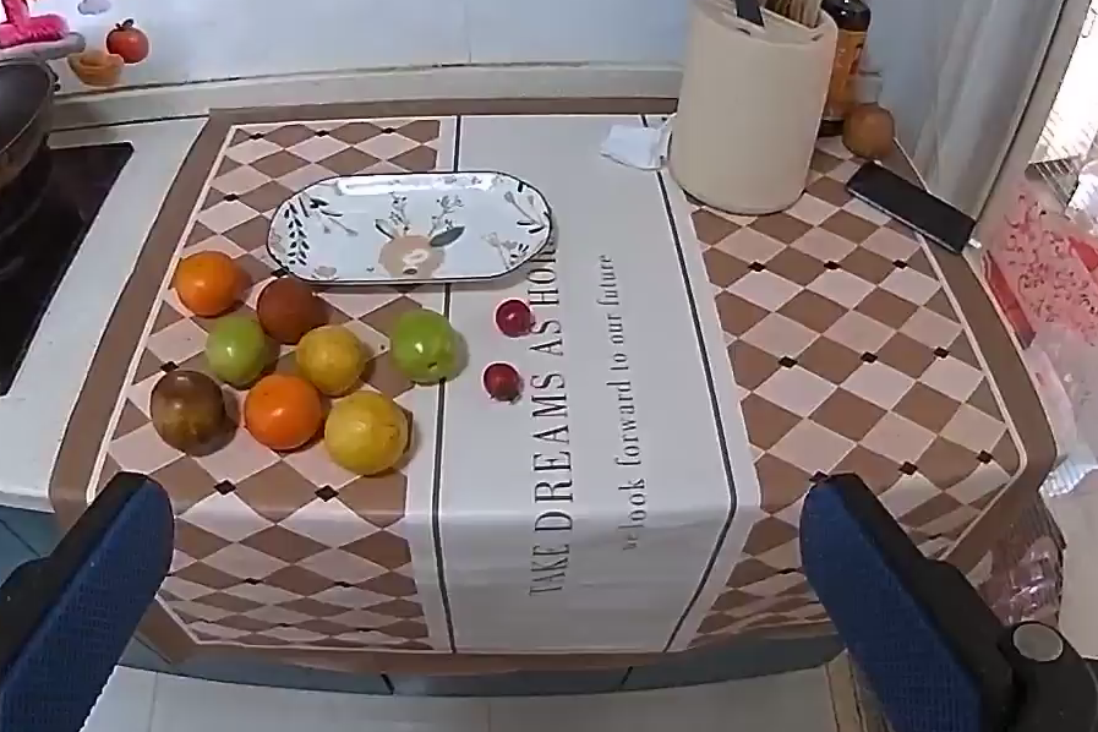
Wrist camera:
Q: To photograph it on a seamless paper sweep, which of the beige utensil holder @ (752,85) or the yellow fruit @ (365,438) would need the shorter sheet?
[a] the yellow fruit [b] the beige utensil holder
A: [a] the yellow fruit
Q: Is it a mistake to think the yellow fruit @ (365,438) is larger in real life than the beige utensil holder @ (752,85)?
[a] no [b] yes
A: [b] yes
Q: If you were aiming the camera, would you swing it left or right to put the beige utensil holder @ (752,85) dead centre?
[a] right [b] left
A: [a] right
